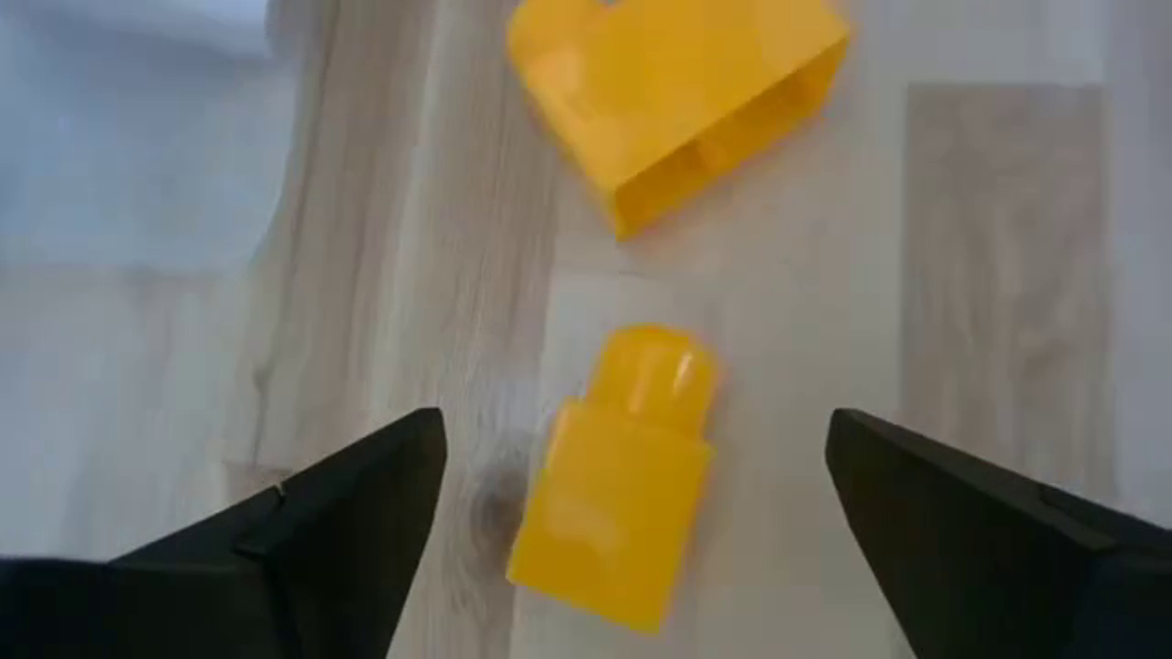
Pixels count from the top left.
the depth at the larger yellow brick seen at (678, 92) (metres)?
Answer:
About 0.126 m from the camera.
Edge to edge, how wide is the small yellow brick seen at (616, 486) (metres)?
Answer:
0.034 m wide.
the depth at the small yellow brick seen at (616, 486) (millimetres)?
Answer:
I'd say 125 mm.
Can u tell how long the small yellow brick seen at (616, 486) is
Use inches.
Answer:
It's about 2.5 in long.
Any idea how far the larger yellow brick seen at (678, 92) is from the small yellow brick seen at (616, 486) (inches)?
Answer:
My estimate is 3.3 in.
